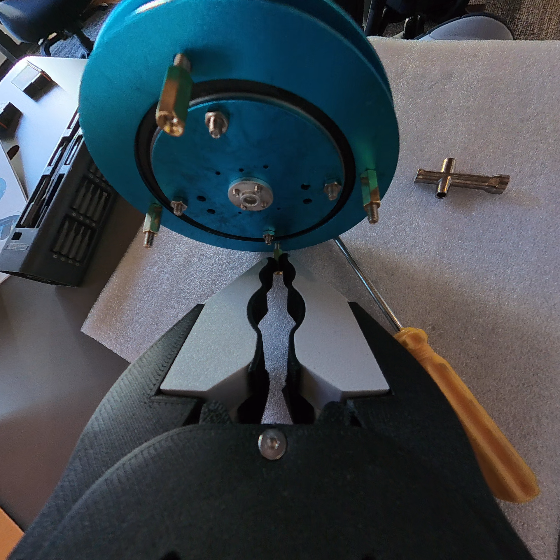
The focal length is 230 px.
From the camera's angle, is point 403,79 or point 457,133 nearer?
point 457,133

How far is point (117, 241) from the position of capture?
7.99 inches

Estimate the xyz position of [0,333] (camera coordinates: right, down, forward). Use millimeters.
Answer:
(-240, 46, 202)

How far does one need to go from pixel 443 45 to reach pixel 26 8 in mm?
1955

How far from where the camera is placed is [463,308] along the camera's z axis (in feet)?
0.407

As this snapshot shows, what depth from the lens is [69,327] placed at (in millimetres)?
186

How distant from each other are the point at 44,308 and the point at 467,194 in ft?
1.070

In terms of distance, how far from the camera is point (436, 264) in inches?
5.27

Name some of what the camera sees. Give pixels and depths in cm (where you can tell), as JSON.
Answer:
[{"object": "yellow-handled screwdriver", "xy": [457, 407]}, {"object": "metal cross wrench", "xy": [454, 181], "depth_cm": 13.9}, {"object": "white foam mat", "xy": [454, 272], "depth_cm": 13.0}, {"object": "blue round metal disc assembly", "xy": [242, 100], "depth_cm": 6.7}, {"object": "black bit case", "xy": [69, 218], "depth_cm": 18.4}, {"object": "lowest brass standoff", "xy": [277, 257], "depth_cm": 13.3}]

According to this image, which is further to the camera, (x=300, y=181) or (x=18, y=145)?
(x=18, y=145)

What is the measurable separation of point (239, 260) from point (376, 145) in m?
0.110

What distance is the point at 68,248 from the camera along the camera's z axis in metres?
0.184

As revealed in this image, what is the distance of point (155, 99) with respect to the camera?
0.068 meters

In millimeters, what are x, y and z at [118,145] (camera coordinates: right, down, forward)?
(-56, -47, 82)

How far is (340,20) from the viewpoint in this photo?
0.188ft

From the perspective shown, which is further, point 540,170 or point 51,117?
point 51,117

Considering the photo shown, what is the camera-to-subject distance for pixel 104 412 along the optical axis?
60 mm

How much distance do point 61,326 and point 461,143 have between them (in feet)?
1.050
